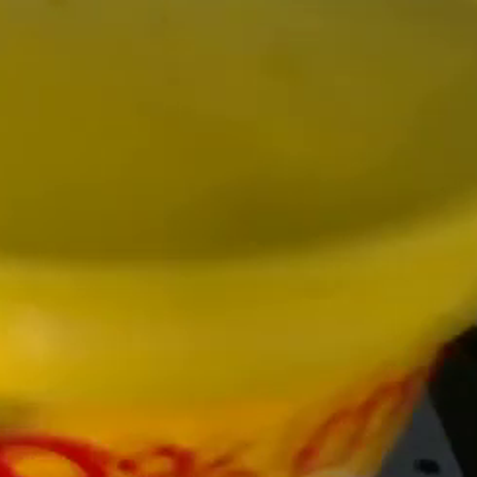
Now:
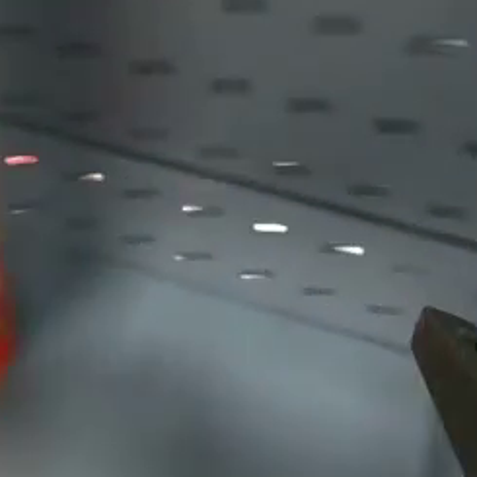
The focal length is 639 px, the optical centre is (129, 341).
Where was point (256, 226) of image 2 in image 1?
out of view
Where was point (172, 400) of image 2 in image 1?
out of view
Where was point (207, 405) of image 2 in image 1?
out of view
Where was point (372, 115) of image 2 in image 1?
out of view
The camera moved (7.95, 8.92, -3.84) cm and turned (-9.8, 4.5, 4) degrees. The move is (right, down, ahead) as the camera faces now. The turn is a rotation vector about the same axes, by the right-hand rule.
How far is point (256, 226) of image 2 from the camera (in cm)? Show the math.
Same point in image 1: out of view, so can't triangulate
Depth ~ 23.2 cm
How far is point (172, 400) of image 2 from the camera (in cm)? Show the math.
Same point in image 1: out of view, so can't triangulate
Depth ~ 25.9 cm
